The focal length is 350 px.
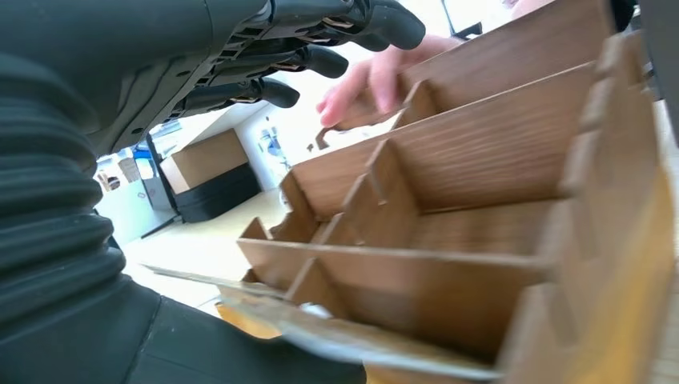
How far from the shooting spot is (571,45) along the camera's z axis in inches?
6.17

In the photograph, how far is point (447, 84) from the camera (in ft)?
0.67

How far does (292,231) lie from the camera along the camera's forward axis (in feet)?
0.90

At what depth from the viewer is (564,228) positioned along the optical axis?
81 millimetres

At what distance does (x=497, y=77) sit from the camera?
7.24 inches

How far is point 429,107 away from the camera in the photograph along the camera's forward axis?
0.716ft
